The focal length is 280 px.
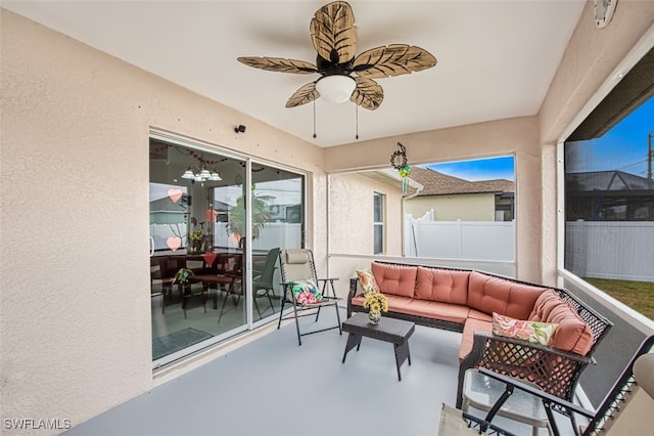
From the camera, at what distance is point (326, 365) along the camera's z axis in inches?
111

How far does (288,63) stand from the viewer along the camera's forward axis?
1.90 m

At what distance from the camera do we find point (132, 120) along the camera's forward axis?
2.37 m

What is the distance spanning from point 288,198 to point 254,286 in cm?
145

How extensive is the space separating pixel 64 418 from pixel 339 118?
3735mm

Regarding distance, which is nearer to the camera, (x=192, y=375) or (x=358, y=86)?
(x=358, y=86)

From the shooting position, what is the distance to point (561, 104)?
2.36 m

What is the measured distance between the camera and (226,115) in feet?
10.6

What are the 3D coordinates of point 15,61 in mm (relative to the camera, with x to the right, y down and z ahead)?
(-1983, -993, 1794)

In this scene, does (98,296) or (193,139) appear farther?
(193,139)

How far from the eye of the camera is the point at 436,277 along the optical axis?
366cm

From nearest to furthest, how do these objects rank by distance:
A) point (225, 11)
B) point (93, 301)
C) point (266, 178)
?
point (225, 11)
point (93, 301)
point (266, 178)

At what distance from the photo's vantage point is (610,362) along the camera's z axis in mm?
2010

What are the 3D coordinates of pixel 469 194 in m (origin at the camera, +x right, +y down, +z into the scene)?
(2.39, -0.38, 4.71)

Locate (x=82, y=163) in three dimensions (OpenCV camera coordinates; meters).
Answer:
(-1.81, -0.40, 2.08)

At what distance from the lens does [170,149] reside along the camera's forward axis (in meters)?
2.85

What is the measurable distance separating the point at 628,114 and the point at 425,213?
12.9 feet

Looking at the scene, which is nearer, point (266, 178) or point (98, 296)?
point (98, 296)

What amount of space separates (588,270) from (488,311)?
1.00 metres

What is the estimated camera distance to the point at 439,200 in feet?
18.3

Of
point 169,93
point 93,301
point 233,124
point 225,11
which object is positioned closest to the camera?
point 225,11

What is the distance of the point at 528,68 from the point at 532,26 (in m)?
0.62

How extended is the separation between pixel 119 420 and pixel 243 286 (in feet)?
5.77
